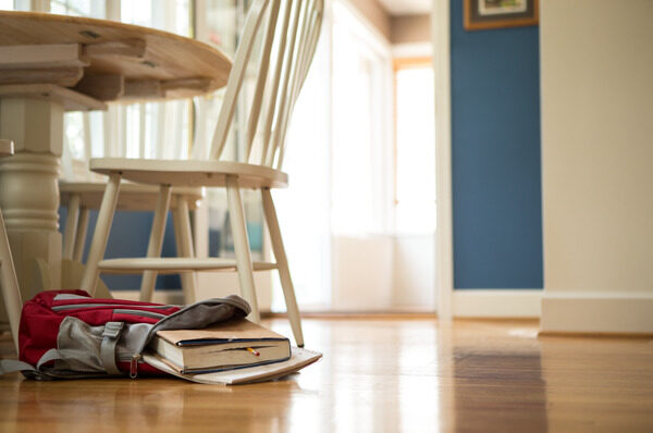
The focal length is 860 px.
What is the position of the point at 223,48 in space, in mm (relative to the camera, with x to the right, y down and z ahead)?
(-508, -831, 4227)

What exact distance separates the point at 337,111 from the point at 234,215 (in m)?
4.15

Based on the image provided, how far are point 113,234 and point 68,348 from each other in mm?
1878

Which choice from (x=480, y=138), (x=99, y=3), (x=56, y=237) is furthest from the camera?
(x=480, y=138)

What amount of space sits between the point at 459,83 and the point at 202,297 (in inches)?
63.6

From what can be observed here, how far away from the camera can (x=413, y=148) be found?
734cm

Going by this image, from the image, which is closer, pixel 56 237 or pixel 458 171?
pixel 56 237

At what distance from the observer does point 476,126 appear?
4137mm

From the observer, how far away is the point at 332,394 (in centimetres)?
134

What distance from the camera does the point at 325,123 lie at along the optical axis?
5570mm

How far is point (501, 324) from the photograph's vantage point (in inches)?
138

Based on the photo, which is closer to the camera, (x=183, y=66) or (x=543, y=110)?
(x=183, y=66)

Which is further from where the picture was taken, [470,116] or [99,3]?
[470,116]

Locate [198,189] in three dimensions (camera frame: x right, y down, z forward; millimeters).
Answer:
(-410, -85, 2740)

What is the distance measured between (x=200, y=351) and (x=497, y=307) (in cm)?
274

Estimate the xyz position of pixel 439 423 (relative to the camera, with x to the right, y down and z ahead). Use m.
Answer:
(0.14, 0.26, 1.07)

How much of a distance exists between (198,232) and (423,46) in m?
4.07

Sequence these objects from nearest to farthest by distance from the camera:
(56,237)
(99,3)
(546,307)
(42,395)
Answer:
(42,395)
(56,237)
(546,307)
(99,3)

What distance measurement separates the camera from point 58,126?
216cm

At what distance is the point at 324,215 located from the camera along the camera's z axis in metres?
5.52

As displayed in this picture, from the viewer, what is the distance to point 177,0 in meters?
3.88

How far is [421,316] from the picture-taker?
416 centimetres

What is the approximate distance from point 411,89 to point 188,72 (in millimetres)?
5221
